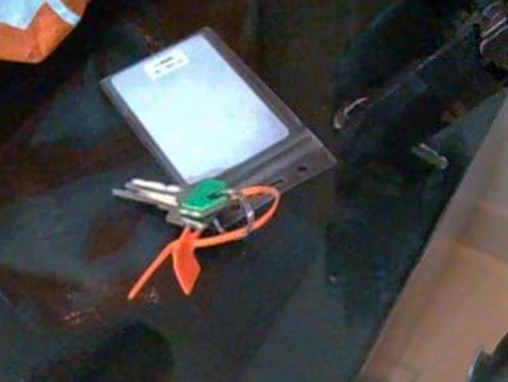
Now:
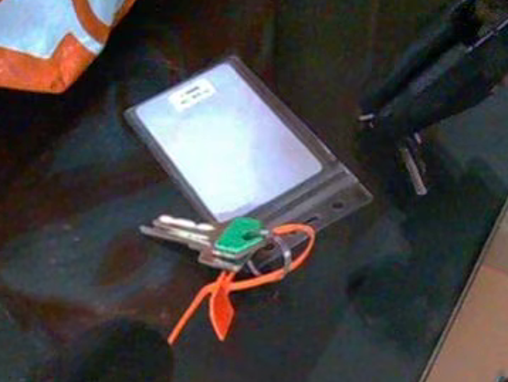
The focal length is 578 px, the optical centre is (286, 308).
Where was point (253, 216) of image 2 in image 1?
[220, 178]
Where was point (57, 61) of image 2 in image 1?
[34, 31]
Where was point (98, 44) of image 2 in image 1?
[75, 16]
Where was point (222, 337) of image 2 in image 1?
[187, 291]
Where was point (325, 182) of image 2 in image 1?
[291, 147]
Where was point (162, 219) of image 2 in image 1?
[134, 182]
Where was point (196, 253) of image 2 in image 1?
[164, 213]
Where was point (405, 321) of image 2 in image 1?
[365, 279]
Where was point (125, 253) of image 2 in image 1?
[99, 215]
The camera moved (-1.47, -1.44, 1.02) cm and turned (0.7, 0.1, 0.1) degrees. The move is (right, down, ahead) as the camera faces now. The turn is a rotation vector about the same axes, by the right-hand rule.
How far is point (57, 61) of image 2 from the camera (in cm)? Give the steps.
Match in image 1: (34, 31)
Lens distortion: small
Without the rotation = (34, 31) rotated by (-0.7, -0.1, -0.1) degrees = (34, 40)
Shift in x = 34 - 57 = -23 px
Pixels from centre = 34 - 286 = -252 px
Depth = (focal length * move right - pixels from centre * move ahead) / shift = (578 * (-1.47) - (-252) * 1.02) / (-23) = (-849.66 - (-257.04)) / (-23) = -592.62 / (-23) = 25.8 cm
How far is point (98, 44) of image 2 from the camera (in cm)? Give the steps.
Match in image 1: (75, 16)
Lens distortion: small
Without the rotation = (75, 16) rotated by (-0.7, -0.1, -0.1) degrees = (75, 25)
Shift in x = 75 - 98 = -23 px
Pixels from centre = 75 - 286 = -211 px
Depth = (focal length * move right - pixels from centre * move ahead) / shift = (578 * (-1.47) - (-211) * 1.02) / (-23) = (-849.66 - (-215.22)) / (-23) = -634.44 / (-23) = 27.6 cm
